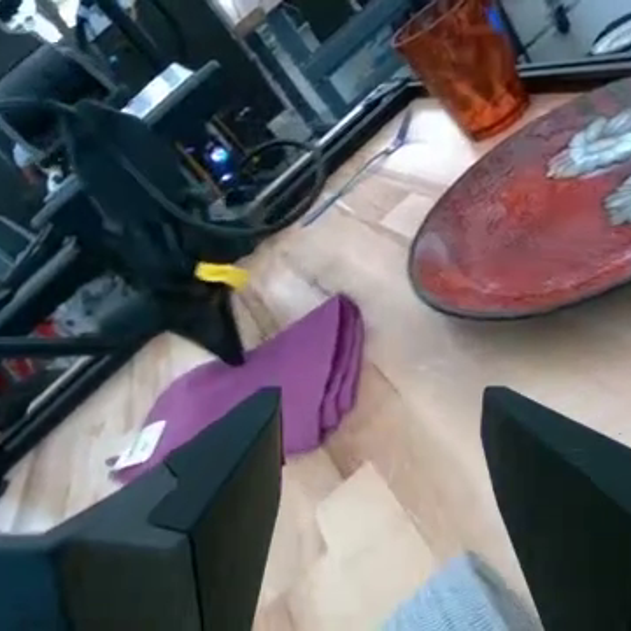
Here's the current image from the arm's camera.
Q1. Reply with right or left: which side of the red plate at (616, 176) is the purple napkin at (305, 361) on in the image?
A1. Left

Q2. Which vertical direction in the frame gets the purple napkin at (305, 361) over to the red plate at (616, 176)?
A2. Up

